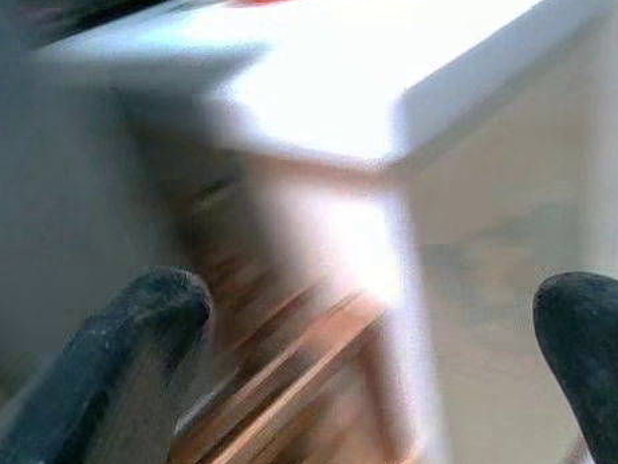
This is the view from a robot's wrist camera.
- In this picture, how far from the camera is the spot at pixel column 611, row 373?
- about 0.074 m
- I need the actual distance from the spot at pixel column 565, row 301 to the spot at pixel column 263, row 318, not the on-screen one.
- about 0.347 m
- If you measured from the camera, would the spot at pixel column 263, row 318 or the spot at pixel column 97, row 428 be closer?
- the spot at pixel column 97, row 428
